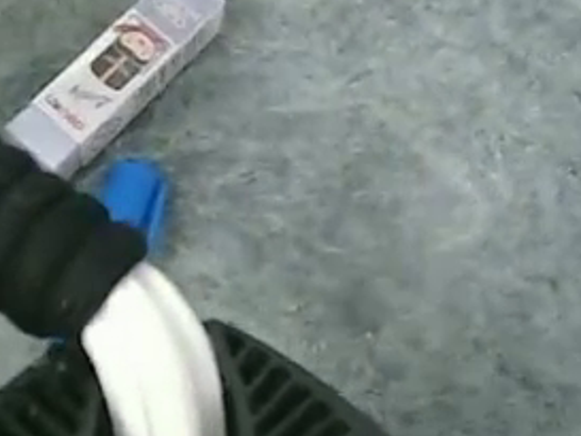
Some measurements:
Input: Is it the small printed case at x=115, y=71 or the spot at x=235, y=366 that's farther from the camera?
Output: the small printed case at x=115, y=71
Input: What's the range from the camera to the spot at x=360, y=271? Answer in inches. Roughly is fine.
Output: Looks like 9 inches.
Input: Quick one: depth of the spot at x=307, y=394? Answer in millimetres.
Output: Somewhere near 115 millimetres.
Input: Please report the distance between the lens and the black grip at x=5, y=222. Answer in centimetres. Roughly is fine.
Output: It's roughly 11 centimetres from the lens.
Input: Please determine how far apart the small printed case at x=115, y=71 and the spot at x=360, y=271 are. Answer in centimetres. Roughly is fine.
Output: About 8 centimetres apart.
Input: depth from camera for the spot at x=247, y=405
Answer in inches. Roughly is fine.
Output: Approximately 4 inches.
